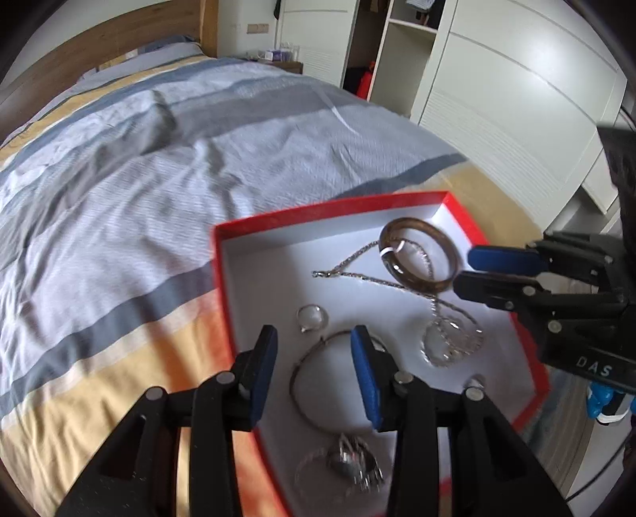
Which is more close to camera, the spot at pixel <367, 380> or the spot at pixel <336, 138>?
A: the spot at pixel <336, 138>
B: the spot at pixel <367, 380>
-> B
Which is more close to camera, the spot at pixel <313, 255> or the spot at pixel <246, 78>?
A: the spot at pixel <246, 78>
B: the spot at pixel <313, 255>
-> B
Which is more close to camera, the spot at pixel <286, 216> or the spot at pixel <433, 177>?
A: the spot at pixel <433, 177>
B: the spot at pixel <286, 216>
-> B
Compute the depth of the spot at pixel <272, 400> in camera coordinates.
A: 13 cm
B: 22 cm
-> A
How far do you reckon the spot at pixel <367, 380> is from the spot at pixel <246, 78>?
A: 66 cm
B: 132 cm
-> A
